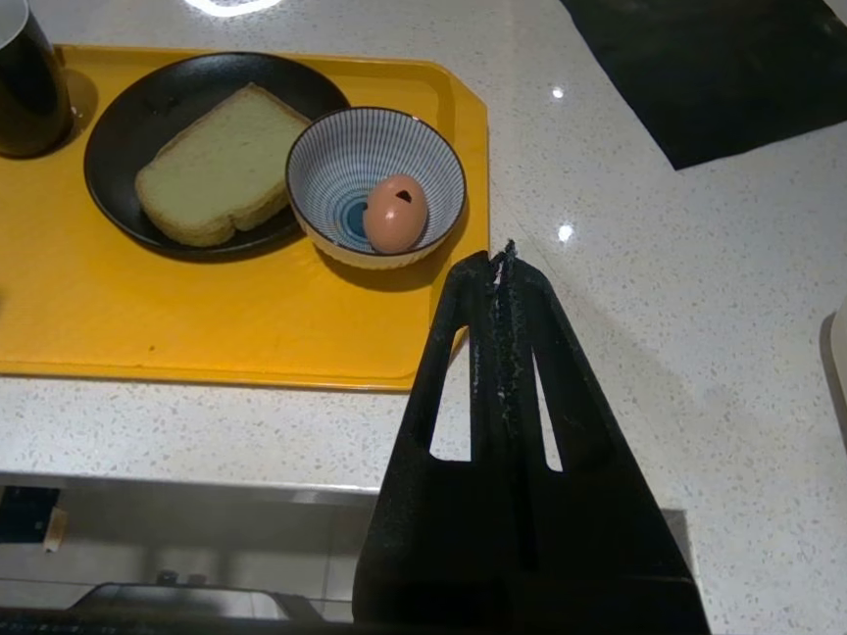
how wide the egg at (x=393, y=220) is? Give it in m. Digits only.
0.041
